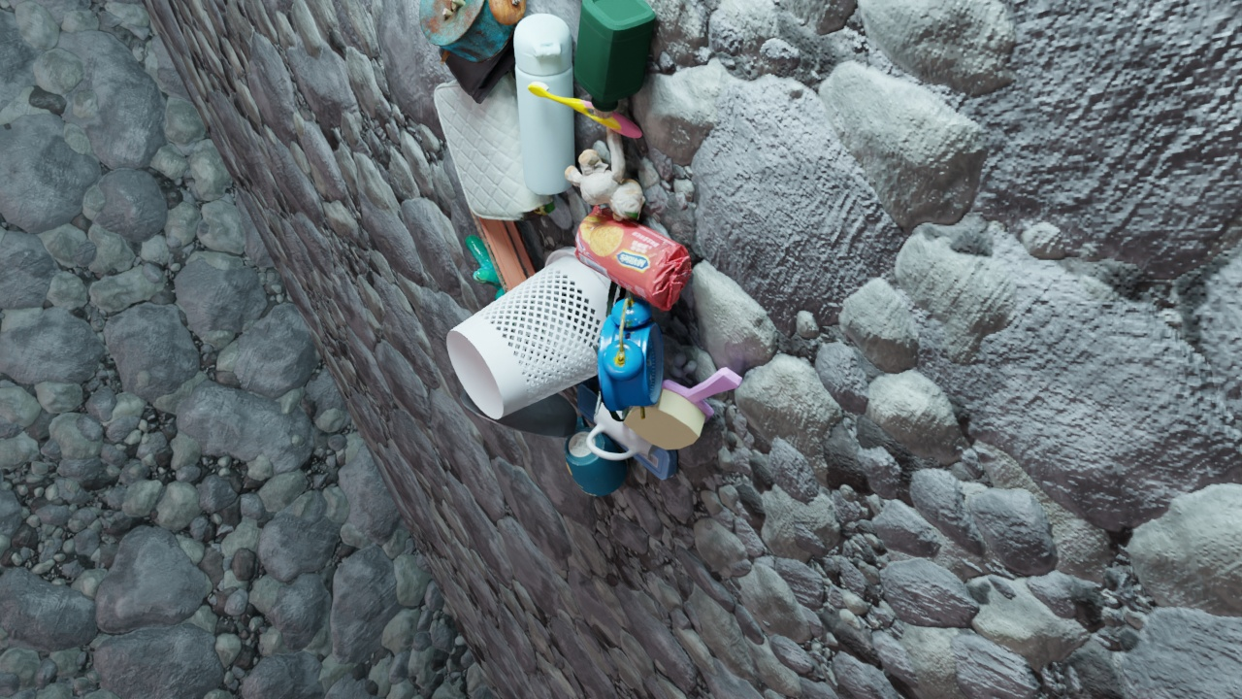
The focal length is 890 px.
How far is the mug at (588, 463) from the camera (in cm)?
137.3
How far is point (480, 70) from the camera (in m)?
1.06
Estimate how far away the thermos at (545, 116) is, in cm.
104.6
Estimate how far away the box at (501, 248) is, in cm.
129.8
